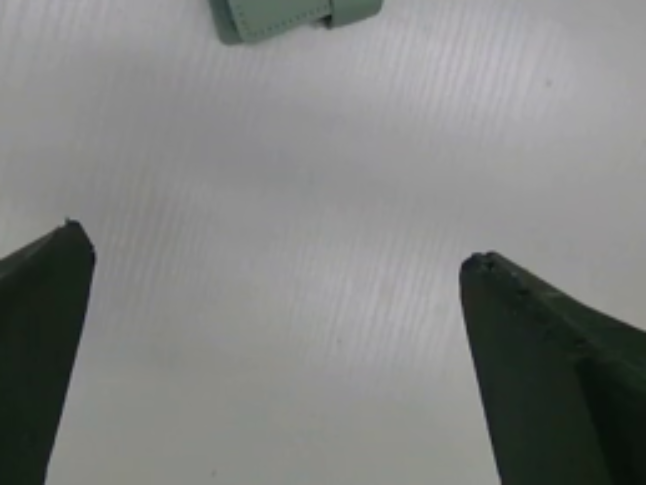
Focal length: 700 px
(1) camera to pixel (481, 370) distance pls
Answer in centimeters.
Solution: I'd estimate 13.8 centimeters.
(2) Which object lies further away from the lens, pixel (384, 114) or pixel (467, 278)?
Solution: Farther: pixel (384, 114)
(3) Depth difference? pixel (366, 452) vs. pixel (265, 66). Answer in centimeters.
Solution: Pixel (366, 452) is farther by 6.3 centimeters.
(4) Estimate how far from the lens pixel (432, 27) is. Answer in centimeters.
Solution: 29.2 centimeters or so.
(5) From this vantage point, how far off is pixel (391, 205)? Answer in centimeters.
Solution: About 30.9 centimeters from the camera.
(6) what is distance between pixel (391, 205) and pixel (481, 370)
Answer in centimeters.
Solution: Best guess: 17.6 centimeters.
